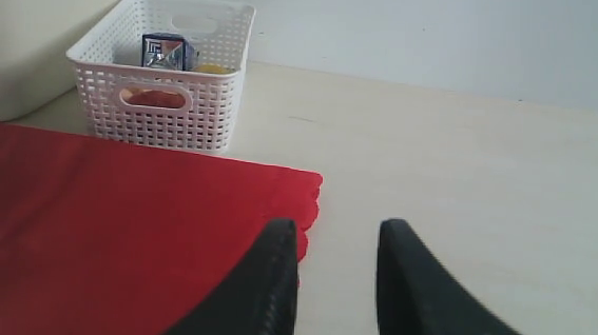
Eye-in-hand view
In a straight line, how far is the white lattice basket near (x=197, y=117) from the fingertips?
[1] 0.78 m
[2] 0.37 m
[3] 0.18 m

2

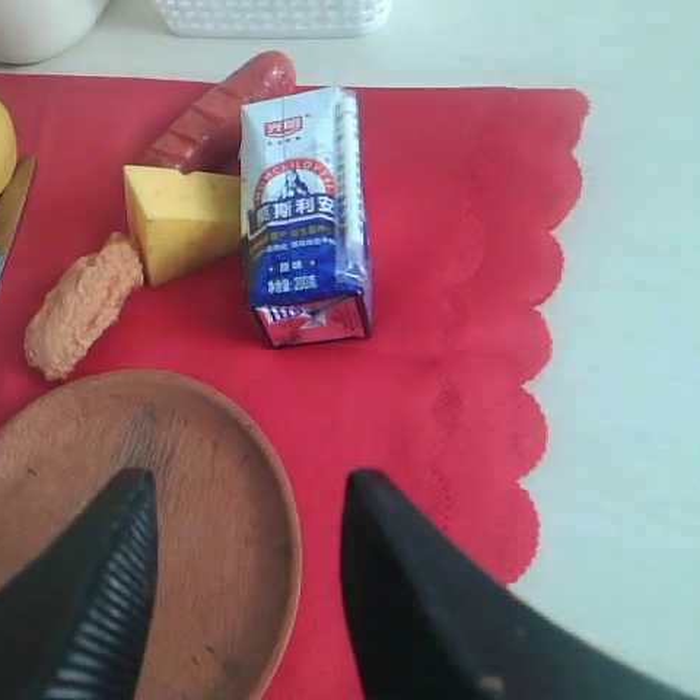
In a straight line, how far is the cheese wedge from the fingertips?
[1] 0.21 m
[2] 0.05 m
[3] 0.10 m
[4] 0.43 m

1

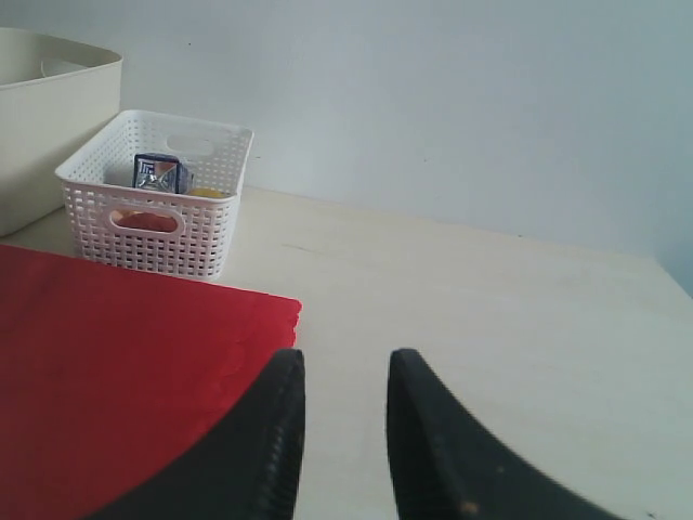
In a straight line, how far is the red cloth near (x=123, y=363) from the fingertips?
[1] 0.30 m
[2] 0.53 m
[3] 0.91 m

1

